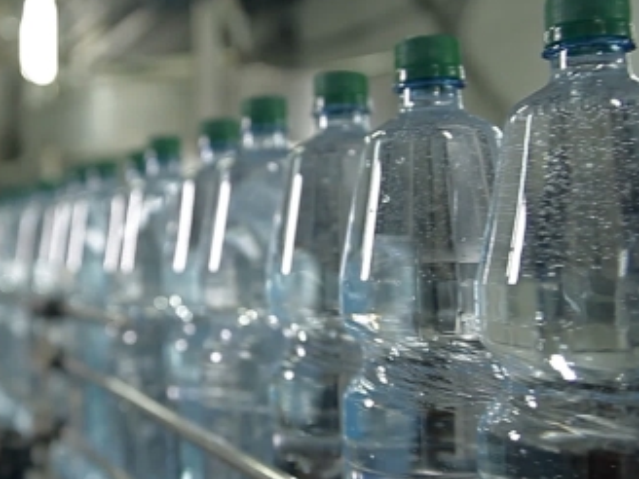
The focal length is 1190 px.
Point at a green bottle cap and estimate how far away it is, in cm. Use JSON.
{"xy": [587, 12], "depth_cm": 39.4}
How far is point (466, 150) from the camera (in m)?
0.50
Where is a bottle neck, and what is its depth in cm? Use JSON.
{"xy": [589, 57], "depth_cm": 41.0}
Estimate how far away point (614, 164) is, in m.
0.40
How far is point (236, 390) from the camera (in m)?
0.70
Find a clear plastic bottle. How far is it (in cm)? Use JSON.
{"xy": [145, 339], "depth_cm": 86.1}
